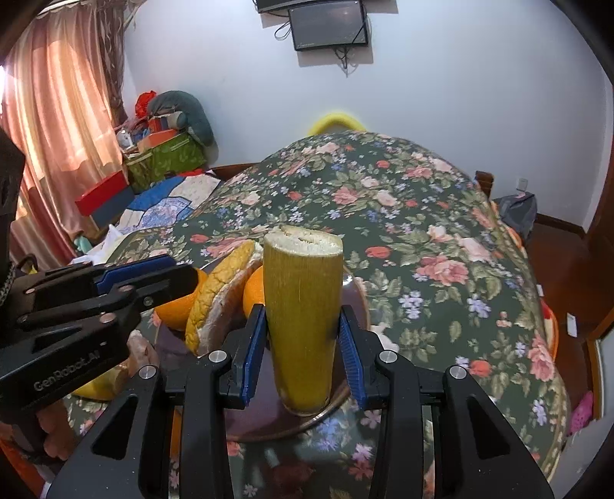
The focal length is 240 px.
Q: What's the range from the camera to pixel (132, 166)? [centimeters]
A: About 125.5 centimeters.
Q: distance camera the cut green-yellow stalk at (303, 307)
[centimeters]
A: Close to 9.4 centimeters.
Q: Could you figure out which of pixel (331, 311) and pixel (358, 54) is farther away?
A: The more distant is pixel (358, 54).
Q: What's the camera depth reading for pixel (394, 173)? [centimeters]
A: Estimated at 42.6 centimeters.
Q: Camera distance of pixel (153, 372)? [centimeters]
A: Depth: 6.3 centimeters.
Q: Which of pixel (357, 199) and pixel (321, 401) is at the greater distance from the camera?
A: That would be pixel (357, 199).
